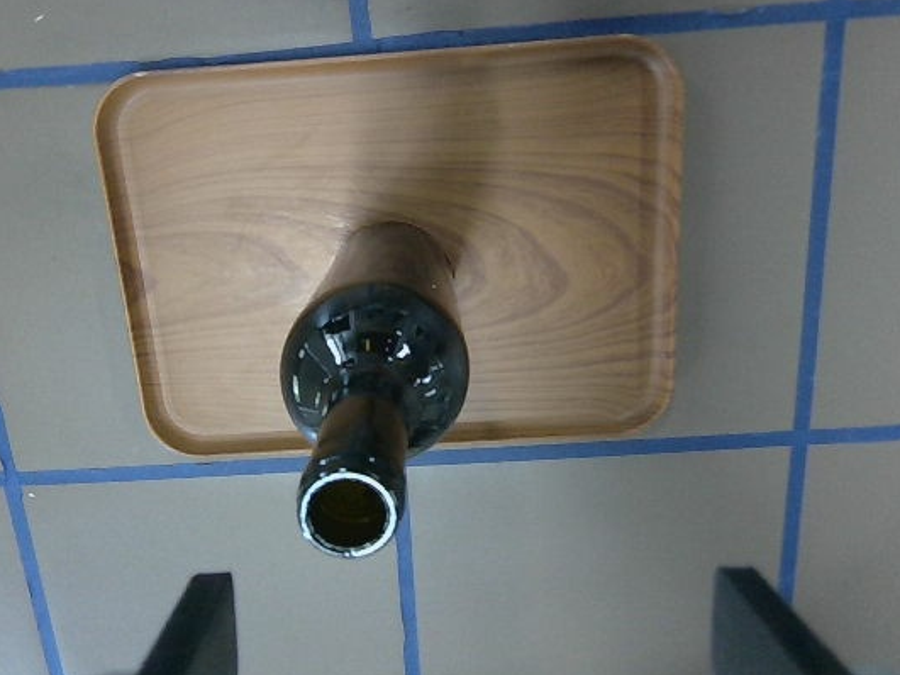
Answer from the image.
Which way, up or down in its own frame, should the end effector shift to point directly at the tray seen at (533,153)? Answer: up
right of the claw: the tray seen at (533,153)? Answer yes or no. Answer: yes
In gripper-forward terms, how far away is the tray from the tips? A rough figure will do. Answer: 27 cm
